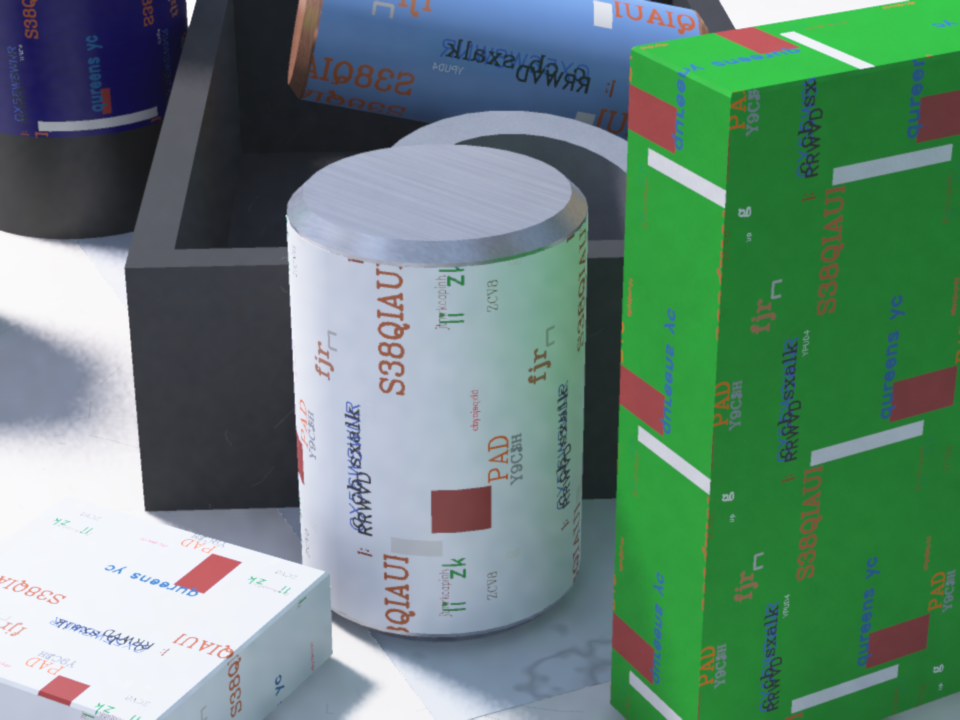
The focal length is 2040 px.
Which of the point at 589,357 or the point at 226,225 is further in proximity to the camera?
the point at 226,225

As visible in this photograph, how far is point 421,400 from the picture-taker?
0.485 m

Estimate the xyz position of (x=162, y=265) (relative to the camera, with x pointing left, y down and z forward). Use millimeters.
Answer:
(85, -25, 548)

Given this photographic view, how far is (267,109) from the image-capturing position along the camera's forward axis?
82.9cm

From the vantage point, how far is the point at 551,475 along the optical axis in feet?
1.667

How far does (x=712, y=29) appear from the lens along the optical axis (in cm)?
74.5

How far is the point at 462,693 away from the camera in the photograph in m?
0.499

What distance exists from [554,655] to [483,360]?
0.083 metres

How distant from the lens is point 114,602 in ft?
1.607

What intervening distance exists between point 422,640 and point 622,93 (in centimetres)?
22.4

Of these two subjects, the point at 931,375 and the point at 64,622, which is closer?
the point at 931,375

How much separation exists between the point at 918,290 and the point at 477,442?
0.114 m

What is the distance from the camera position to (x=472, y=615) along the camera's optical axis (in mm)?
512

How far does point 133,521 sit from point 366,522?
6.4 centimetres

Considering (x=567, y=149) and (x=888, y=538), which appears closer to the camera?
(x=888, y=538)

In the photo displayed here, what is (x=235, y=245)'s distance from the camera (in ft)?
2.456

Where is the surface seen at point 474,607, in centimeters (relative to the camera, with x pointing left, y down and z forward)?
(0.1, 6.2, 51.1)
